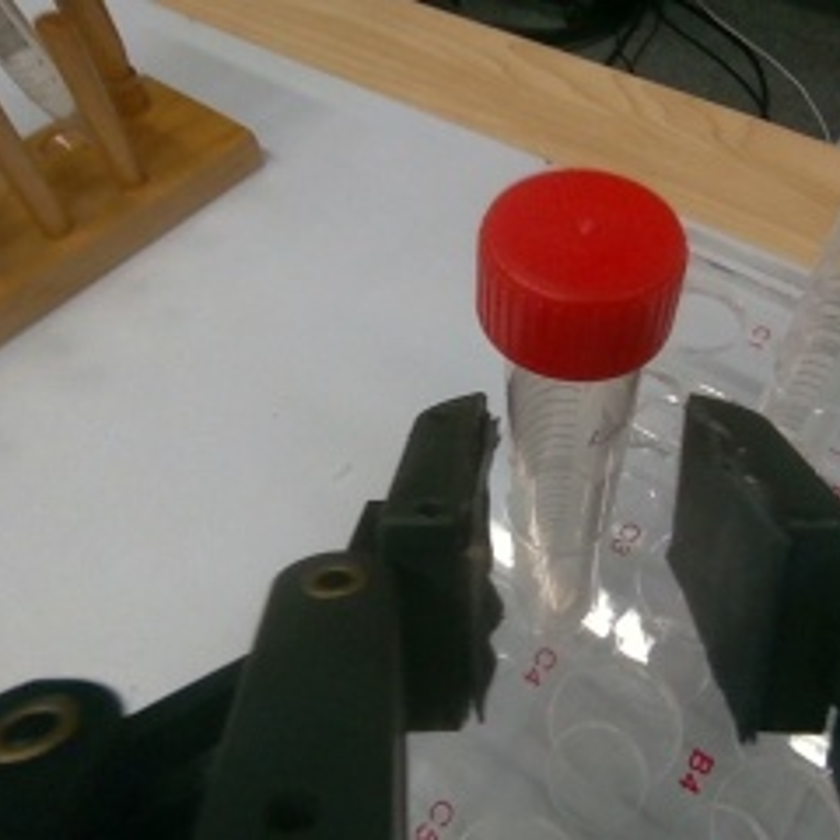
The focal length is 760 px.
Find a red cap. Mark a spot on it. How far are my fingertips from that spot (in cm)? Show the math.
Where the fingertips would meet: pixel (569, 463), depth ≈ 11.2 cm
Red cap: pixel (579, 232), depth ≈ 7.3 cm
Ahead = object depth - fingertip depth = 7.3 - 11.2 = -3.9 cm
Right of the fingertips ≈ -0.2 cm
Down from the fingertips ≈ -2.4 cm
Distance = √(ahead² + right² + down²) = √((-3.9)² + (-0.2)² + (-2.4)²) = 4.6 cm
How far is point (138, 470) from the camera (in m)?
0.211
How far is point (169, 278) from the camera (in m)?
0.253
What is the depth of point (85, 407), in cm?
22.4
